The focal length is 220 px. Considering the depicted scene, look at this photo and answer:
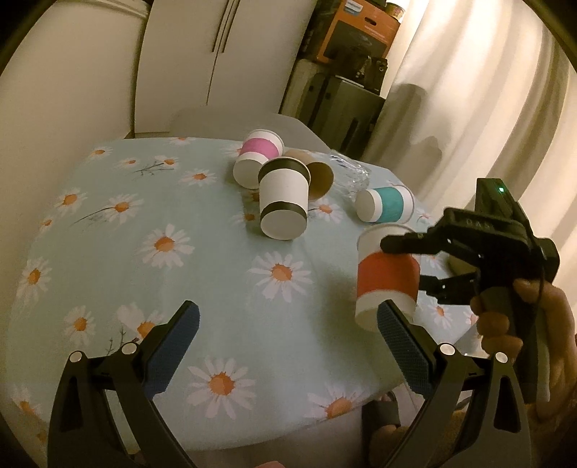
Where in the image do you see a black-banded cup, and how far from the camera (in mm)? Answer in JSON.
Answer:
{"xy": [285, 201], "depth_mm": 241}

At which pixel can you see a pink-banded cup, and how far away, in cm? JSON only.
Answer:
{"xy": [258, 157], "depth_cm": 29.9}

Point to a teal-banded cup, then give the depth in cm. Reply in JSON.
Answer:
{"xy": [384, 203], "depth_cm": 32.8}

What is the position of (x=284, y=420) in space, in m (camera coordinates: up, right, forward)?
(-0.141, -0.004, 0.133)

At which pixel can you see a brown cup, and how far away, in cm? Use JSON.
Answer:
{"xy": [313, 172], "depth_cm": 32.3}

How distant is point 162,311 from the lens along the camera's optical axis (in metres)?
0.167

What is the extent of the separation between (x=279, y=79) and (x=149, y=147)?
125.0 cm

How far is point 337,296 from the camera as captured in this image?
23.8 centimetres

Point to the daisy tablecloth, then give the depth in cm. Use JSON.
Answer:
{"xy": [216, 288], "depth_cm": 20.2}

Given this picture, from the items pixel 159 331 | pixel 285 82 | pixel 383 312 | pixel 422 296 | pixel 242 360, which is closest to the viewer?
pixel 159 331

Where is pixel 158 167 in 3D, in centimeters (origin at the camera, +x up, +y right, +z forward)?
(12.1, -21.6, 30.7)

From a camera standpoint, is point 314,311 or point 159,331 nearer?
point 159,331

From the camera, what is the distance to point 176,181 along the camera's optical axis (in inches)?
11.57

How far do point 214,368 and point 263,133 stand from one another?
0.337m

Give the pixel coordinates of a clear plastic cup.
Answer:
(347,172)

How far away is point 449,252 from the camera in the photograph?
15.1 cm

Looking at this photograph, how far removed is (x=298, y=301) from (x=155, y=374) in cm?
17.0

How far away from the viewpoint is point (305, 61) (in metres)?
1.056

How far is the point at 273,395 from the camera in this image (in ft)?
0.483

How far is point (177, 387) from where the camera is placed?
128 mm

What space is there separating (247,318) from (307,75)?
140.4 cm

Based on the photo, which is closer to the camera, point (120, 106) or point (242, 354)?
point (242, 354)

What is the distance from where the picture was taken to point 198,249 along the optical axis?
8.91 inches
